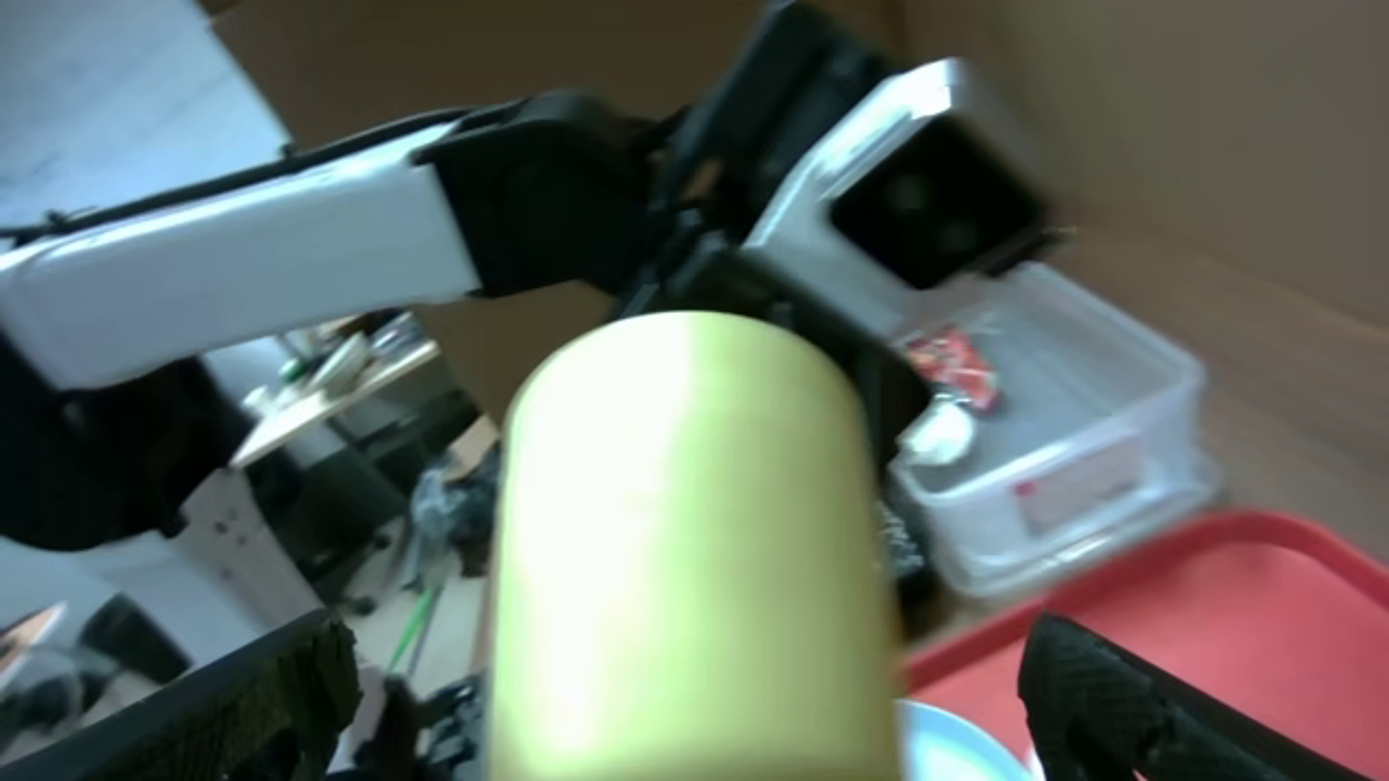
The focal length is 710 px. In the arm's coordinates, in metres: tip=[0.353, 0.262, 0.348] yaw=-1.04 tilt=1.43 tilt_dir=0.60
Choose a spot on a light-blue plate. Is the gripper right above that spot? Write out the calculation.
Light-blue plate: at (938, 734)
Going straight down, the gripper lands at: (685, 647)
Error right in the image ≈ -0.004 m
Error up in the image ≈ 0.174 m (measured in the arm's xy plane; from this camera angle, the point appears below the landing spot)
Image right, in the arm's axes = (cos(yaw), sin(yaw)) = (cos(-1.04), sin(-1.04)) = (0.506, -0.862)
Image up, in the arm's axes = (-sin(yaw), cos(yaw)) = (0.862, 0.506)
Move = error right · image right + error up · image up = -0.004 · (0.506, -0.862) + 0.174 · (0.862, 0.506) = (0.148, 0.091) m
Target = tip + move = (0.353, 0.262) + (0.148, 0.091) = (0.501, 0.353) m
Length of the move = √(0.148² + 0.091²) = 0.174 m
Lined up (within 0.02 m)? 0.174 ≥ 0.02, so no
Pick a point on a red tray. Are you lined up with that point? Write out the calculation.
Red tray: at (1246, 599)
Going straight down, the gripper lands at: (685, 647)
Error right in the image ≈ 0.184 m
Error up in the image ≈ 0.209 m
Image right, in the arm's axes = (cos(yaw), sin(yaw)) = (cos(-1.04), sin(-1.04)) = (0.506, -0.862)
Image up, in the arm's axes = (-sin(yaw), cos(yaw)) = (0.862, 0.506)
Move = error right · image right + error up · image up = 0.184 · (0.506, -0.862) + 0.209 · (0.862, 0.506) = (0.273, -0.053) m
Target = tip + move = (0.353, 0.262) + (0.273, -0.053) = (0.626, 0.209) m
Length of the move = √(0.273² + (-0.053)²) = 0.278 m
Lined up (within 0.02 m)? 0.278 ≥ 0.02, so no
